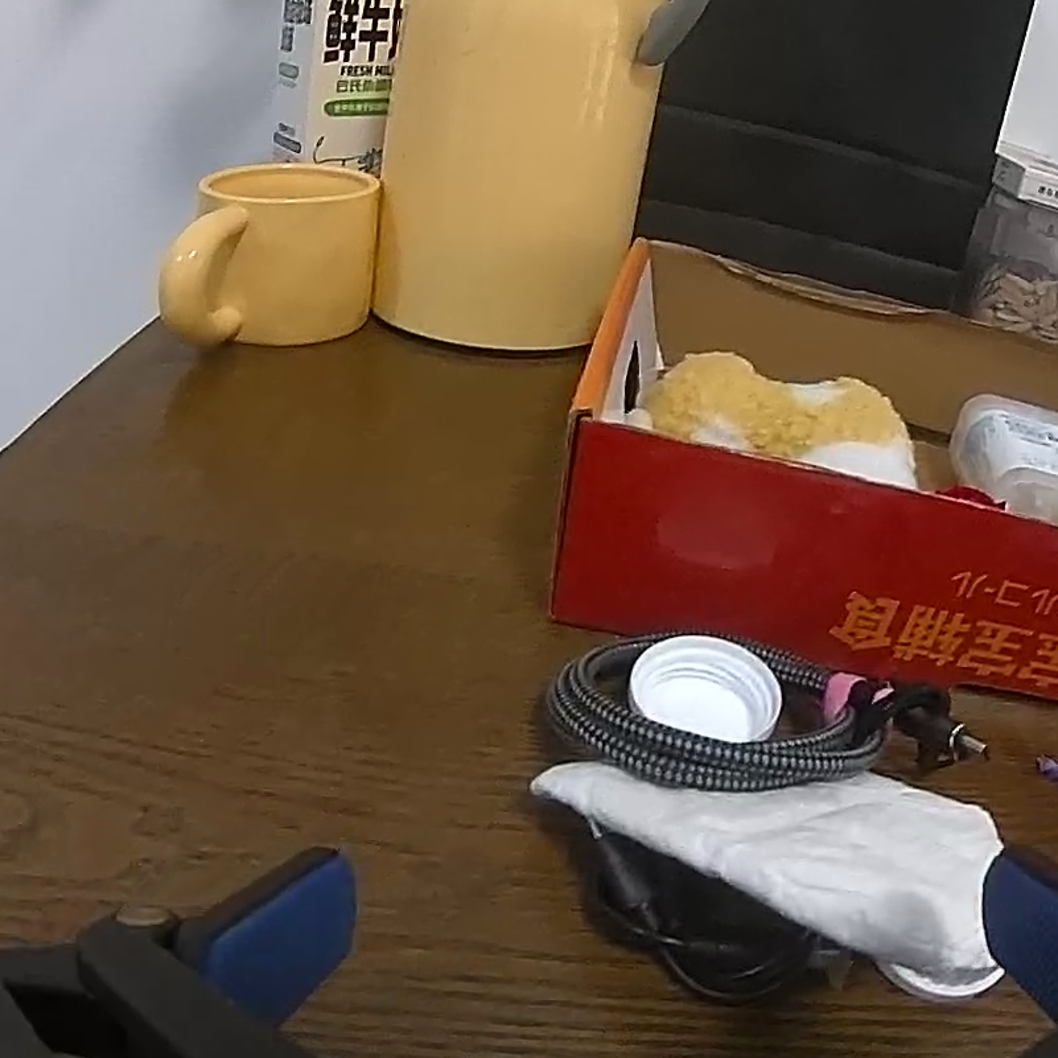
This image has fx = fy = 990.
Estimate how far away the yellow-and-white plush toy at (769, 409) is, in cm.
36.8
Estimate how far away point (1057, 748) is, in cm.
30.3
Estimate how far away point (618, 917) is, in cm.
21.2
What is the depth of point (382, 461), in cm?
37.5
